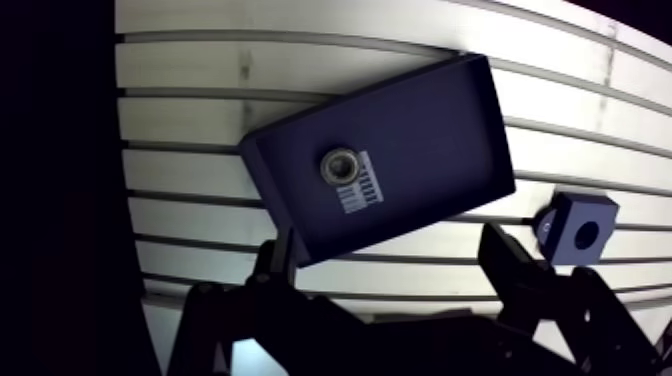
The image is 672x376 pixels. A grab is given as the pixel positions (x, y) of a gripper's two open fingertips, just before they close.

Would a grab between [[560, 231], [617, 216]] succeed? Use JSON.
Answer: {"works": false, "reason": "finger_hits_object"}

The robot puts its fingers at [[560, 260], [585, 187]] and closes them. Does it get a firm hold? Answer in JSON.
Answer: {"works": true}

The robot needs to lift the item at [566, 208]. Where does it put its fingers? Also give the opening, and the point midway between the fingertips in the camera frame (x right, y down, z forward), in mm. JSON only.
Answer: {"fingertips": [[554, 259], [588, 188]], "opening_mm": 89, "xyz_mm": [270, 36, 349]}

